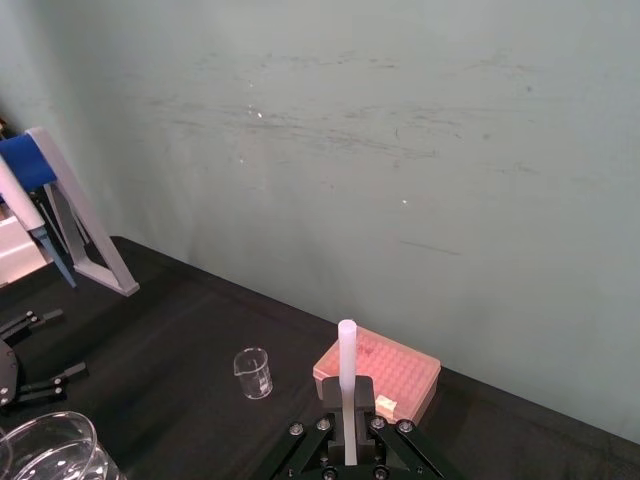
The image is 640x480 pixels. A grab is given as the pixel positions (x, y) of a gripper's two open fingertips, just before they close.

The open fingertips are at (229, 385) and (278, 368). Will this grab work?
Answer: Yes

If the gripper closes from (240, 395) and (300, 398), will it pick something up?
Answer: No

